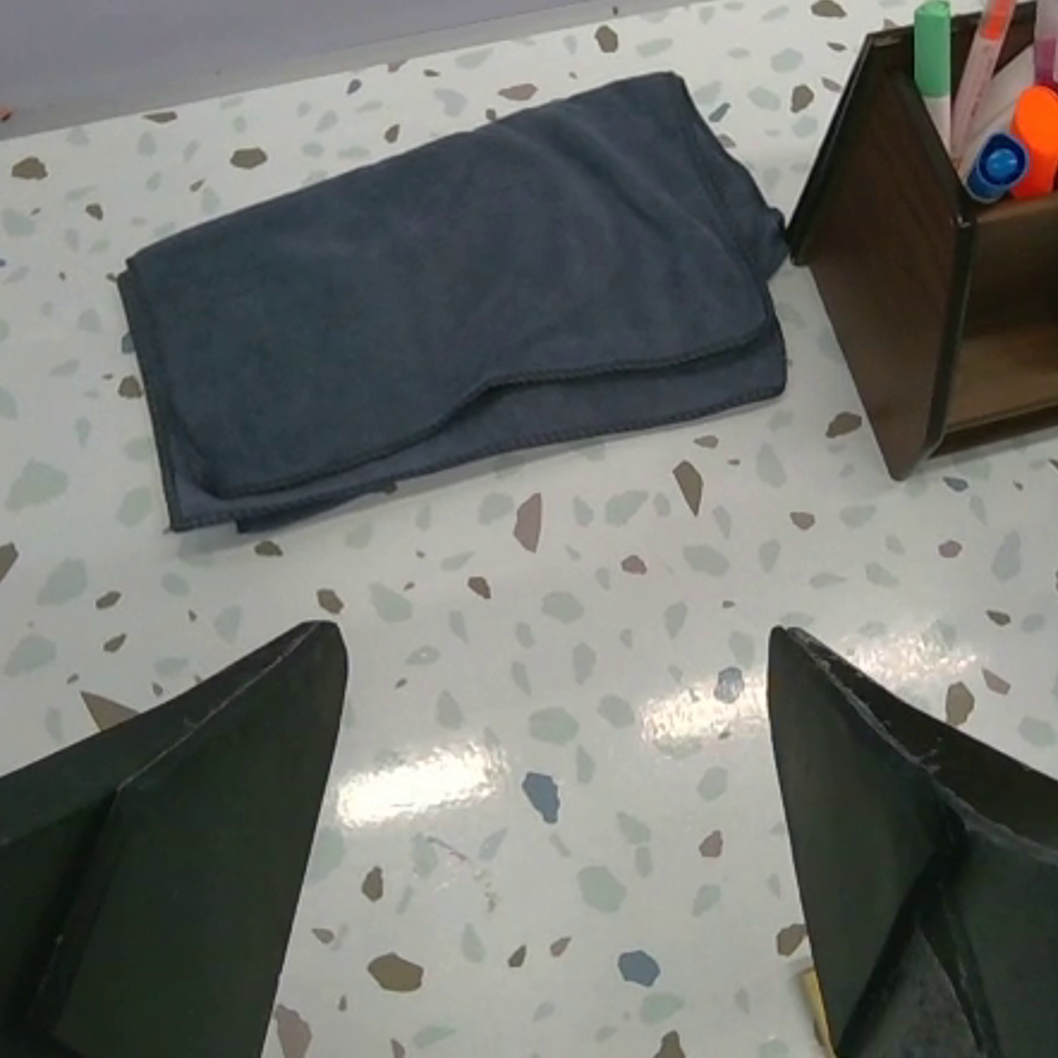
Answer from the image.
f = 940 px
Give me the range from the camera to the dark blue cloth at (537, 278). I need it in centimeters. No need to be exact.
45
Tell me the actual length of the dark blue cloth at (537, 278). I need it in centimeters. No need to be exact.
31
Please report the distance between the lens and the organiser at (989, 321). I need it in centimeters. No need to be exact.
40
